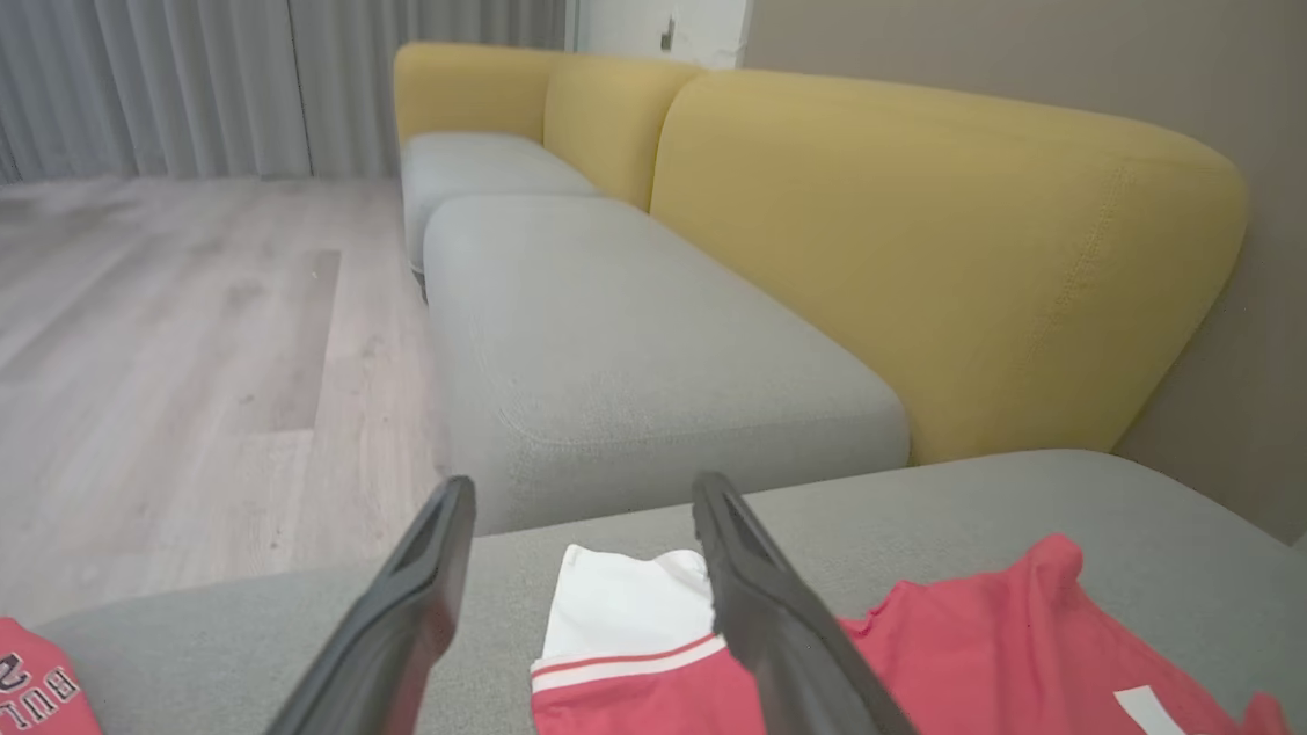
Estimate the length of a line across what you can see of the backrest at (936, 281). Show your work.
True size: about 49.6 cm
Edges: (912, 444), (965, 94)
Size in the image = sqrt((965 - 912)^2 + (444 - 94)^2) = 354 px
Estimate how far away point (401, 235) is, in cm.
235.5
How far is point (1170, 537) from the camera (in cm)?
47.7
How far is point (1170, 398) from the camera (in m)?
0.736
